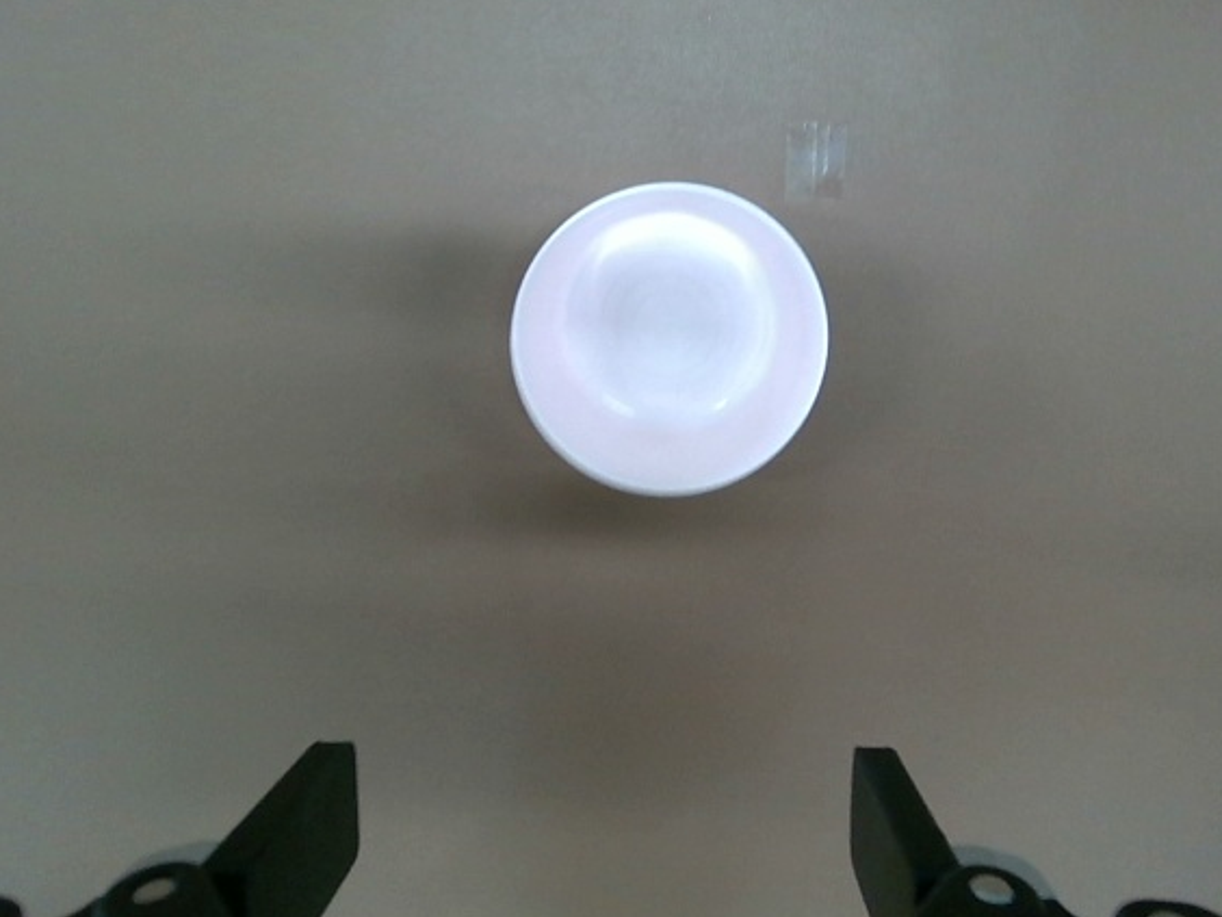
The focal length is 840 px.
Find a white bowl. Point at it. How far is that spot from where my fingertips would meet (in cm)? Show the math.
Where the fingertips would meet: at (608, 762), depth ≈ 16.4 cm
White bowl: at (670, 317), depth ≈ 35.2 cm
Forward = object depth − fingertip depth = 35.2 − 16.4 = 18.8 cm
Right of the fingertips ≈ 1.4 cm
Down from the fingertips ≈ -11.6 cm
Total distance = √(forward² + right² + down²) = √(18.8² + 1.4² + (-11.6)²) = 22.1 cm
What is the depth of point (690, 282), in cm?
34.7
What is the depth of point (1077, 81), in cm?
32.5
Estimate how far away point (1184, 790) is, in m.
0.441
